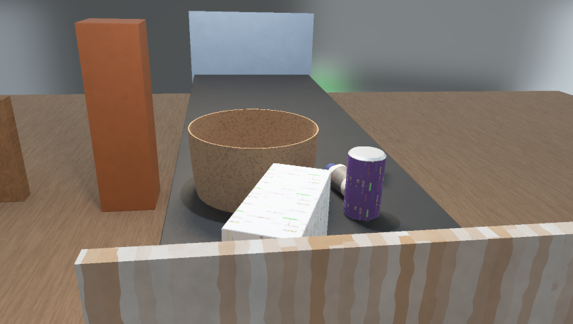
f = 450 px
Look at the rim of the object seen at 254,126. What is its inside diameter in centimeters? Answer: 25 cm.
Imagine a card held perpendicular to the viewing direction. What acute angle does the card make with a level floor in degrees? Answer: 68 degrees.
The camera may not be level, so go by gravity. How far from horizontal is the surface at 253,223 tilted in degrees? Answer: 0 degrees.
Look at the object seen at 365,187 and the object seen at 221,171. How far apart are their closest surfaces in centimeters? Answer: 7 cm.
